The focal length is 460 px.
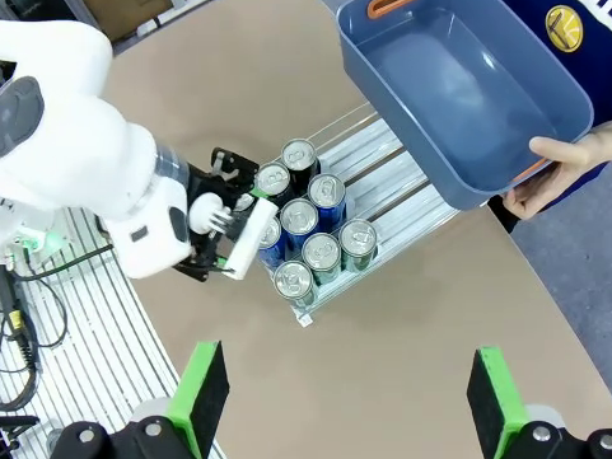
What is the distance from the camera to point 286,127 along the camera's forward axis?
0.817 m

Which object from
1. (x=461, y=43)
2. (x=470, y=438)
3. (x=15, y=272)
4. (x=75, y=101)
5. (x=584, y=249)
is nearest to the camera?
(x=75, y=101)

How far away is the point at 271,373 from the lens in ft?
2.322

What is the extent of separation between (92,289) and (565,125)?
0.915 m

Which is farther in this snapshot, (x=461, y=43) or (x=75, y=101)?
(x=461, y=43)

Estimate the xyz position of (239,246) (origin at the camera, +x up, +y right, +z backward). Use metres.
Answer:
(-0.015, -0.059, -0.403)

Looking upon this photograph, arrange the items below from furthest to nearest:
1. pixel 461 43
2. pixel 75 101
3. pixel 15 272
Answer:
1. pixel 15 272
2. pixel 461 43
3. pixel 75 101

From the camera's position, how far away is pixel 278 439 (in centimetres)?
67.9

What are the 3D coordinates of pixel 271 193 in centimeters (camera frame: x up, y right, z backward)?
(5.0, -4.9, -65.0)

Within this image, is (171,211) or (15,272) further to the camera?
(15,272)

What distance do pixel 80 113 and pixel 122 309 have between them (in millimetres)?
674

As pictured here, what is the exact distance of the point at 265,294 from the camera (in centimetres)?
74.2

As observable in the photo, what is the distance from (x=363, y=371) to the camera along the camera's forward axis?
695mm

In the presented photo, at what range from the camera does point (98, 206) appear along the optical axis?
35.5cm

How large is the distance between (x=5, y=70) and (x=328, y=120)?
1840 mm

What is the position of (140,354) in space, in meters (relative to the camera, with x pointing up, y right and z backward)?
(-0.250, -0.336, -0.865)

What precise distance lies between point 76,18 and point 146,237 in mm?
1753

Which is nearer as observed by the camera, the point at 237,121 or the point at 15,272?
the point at 237,121

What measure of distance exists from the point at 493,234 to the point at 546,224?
1.085 metres

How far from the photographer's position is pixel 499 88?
1.743 ft

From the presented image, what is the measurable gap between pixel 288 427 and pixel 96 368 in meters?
0.450

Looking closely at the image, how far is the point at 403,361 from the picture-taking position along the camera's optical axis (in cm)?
69.3

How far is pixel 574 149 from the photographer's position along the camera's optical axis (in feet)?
1.348
